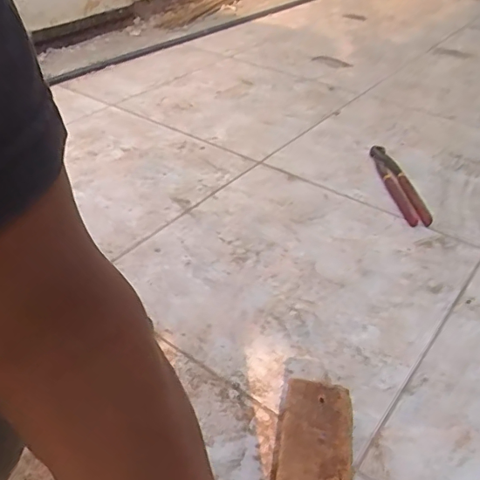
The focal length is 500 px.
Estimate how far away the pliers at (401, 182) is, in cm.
82.7
